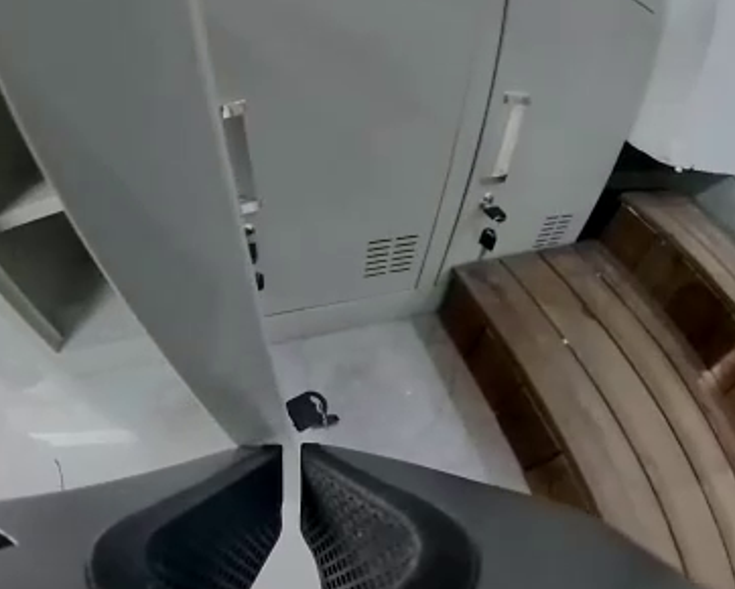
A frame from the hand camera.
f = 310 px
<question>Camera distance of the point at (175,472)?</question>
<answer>7.2 cm</answer>
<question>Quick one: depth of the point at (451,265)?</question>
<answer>45.4 cm</answer>
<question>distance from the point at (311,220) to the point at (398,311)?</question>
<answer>23.7 cm</answer>
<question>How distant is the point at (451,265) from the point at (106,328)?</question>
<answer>51.8 cm</answer>
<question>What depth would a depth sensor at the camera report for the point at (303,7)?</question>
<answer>17.0 cm</answer>
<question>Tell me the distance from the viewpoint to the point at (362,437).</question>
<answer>37.5 cm</answer>
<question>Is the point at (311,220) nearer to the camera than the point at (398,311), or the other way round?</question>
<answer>The point at (311,220)</answer>
